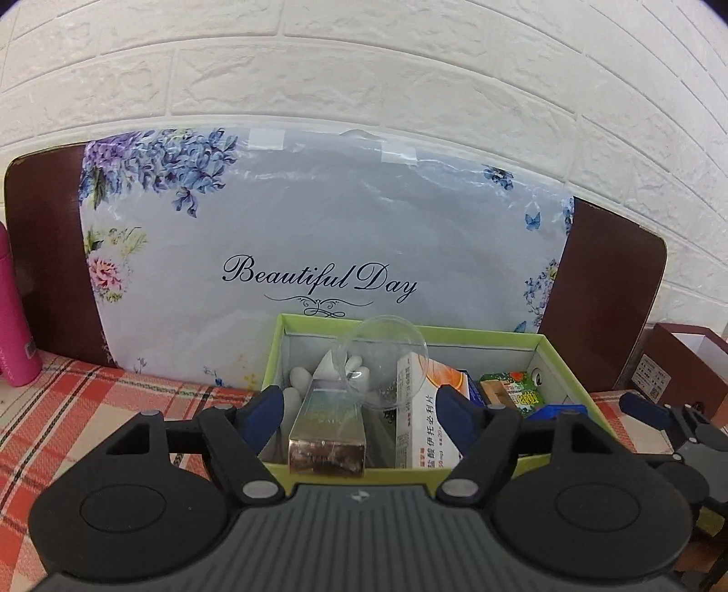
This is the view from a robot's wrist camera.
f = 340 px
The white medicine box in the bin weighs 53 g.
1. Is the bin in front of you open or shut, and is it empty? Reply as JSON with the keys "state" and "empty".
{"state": "open", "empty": false}
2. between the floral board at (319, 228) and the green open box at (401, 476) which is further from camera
the floral board
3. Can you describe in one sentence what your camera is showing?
My black gripper is in front of an open bin of assorted packages on a red plaid cloth, with a floral sheet and a white brick-patterned wall behind it.
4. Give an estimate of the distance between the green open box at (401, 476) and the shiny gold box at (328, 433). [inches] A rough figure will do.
approx. 2 inches
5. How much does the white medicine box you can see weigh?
53 g
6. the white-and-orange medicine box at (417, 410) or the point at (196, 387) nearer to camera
the white-and-orange medicine box at (417, 410)
